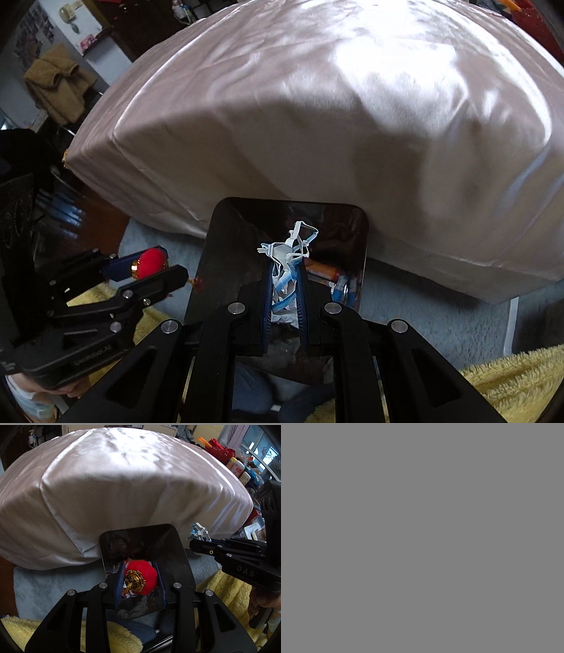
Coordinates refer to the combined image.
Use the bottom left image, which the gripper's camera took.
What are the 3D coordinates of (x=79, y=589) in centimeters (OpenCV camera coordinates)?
(-25.1, 21.0, 35.3)

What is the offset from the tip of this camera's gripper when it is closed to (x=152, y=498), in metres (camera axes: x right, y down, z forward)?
(0.017, -0.094, 0.023)

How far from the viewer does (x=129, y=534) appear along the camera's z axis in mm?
279

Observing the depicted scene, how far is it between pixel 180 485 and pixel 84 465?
5.22 inches

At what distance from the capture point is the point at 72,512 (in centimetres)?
13.3

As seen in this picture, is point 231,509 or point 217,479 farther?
point 231,509

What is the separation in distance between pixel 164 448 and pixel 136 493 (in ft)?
0.579

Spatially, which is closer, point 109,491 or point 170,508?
point 109,491

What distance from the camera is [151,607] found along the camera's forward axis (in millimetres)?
184

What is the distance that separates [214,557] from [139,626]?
1.883 feet

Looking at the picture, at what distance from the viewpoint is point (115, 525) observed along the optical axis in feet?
0.670

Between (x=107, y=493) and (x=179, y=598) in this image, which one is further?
(x=107, y=493)

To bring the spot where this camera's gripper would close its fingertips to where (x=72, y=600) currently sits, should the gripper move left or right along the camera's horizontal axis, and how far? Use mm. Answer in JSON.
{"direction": "left", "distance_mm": 47}

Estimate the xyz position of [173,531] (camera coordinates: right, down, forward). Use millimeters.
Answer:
(87, -17, 283)

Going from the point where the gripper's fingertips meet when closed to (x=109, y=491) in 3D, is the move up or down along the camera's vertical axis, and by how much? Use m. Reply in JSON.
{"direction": "up", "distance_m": 0.093}

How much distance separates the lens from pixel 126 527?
23.2 cm

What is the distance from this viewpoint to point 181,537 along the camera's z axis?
1.089ft

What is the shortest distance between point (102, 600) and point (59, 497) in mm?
127

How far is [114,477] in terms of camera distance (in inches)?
4.23

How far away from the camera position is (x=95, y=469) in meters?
0.097

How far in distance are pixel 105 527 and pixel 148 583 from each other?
147 millimetres

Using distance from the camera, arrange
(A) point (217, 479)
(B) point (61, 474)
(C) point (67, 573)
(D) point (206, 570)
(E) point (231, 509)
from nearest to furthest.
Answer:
(B) point (61, 474)
(A) point (217, 479)
(E) point (231, 509)
(C) point (67, 573)
(D) point (206, 570)

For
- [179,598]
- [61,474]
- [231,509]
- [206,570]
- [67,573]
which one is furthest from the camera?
[206,570]

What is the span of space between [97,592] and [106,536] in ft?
0.579

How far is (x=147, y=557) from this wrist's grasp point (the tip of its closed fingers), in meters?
0.307

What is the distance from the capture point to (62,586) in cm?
33.5

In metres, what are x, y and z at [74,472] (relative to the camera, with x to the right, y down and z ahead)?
(-0.077, -0.076, 0.090)
